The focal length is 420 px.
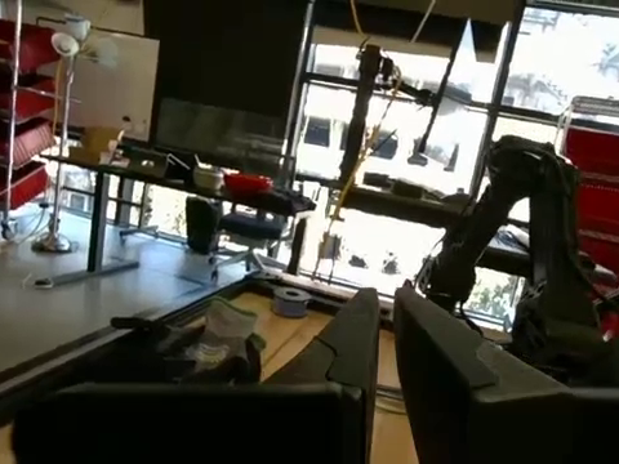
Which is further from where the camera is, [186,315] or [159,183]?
[159,183]

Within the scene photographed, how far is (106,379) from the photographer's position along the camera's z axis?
1.517 ft

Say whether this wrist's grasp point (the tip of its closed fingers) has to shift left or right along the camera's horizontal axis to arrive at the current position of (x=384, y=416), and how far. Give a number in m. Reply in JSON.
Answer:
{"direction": "right", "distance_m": 0.070}

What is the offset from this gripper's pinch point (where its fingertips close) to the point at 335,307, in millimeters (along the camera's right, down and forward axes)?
(33, 127, 705)

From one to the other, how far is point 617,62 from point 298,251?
8.178ft

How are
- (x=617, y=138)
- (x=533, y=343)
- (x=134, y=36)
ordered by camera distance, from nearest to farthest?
(x=533, y=343)
(x=617, y=138)
(x=134, y=36)

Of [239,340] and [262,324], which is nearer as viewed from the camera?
[239,340]

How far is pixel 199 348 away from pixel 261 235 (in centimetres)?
286.8

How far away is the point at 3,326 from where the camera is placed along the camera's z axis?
7.298 feet

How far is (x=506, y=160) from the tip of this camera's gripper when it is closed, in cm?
49.1

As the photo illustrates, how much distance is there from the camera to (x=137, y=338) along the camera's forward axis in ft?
1.791

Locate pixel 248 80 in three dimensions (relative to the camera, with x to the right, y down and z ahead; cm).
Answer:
(-42.3, -106.6, 299.8)

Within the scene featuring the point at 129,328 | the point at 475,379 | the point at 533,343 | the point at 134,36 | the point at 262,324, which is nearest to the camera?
the point at 475,379

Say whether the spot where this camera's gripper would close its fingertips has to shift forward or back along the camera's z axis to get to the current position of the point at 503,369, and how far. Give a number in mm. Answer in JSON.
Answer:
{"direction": "back", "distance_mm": 47}

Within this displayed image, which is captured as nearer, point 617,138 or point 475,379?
point 475,379

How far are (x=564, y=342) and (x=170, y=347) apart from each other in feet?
1.455

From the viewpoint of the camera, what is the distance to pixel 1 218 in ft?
11.578

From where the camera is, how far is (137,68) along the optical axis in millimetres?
3060

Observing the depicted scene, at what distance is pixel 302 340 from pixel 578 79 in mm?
3005

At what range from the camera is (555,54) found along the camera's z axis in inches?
107.43

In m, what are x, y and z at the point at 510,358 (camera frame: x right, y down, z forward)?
(0.032, 0.020, 0.064)

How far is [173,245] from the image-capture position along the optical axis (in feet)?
13.287

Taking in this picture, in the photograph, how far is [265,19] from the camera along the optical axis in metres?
2.930

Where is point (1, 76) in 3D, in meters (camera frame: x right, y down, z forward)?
(-2.079, -1.056, 3.039)

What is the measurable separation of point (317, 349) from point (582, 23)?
348.7 centimetres

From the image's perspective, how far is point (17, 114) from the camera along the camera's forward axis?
9.963ft

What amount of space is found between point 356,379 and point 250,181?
7.748 feet
